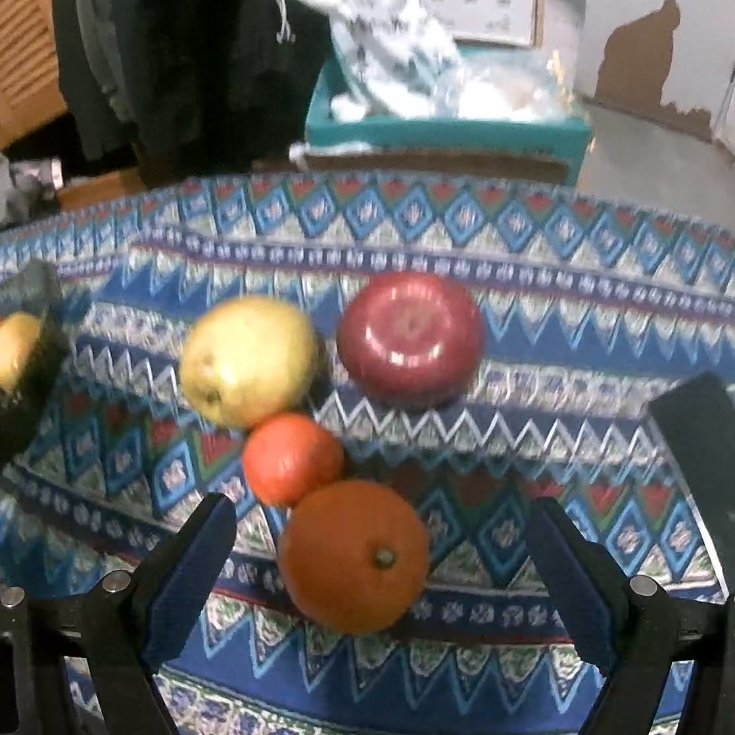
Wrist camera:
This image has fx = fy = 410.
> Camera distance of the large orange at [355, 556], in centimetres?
13.7cm
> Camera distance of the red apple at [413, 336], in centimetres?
17.7cm
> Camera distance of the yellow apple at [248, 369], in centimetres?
16.7cm
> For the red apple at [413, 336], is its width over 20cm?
no
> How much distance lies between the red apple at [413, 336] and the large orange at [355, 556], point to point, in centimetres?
9.6cm
